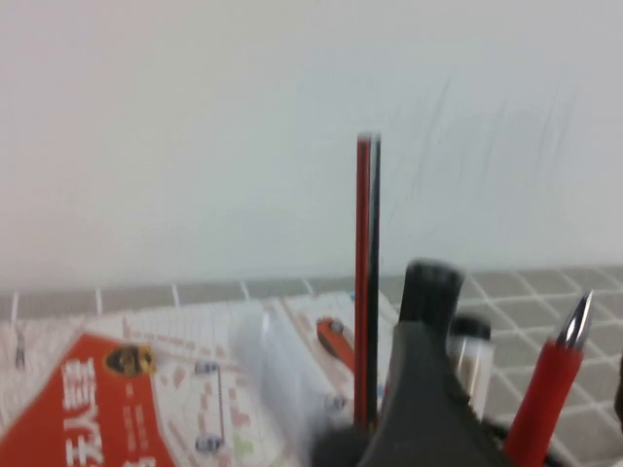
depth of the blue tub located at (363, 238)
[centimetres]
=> I can't see the blue tub here.
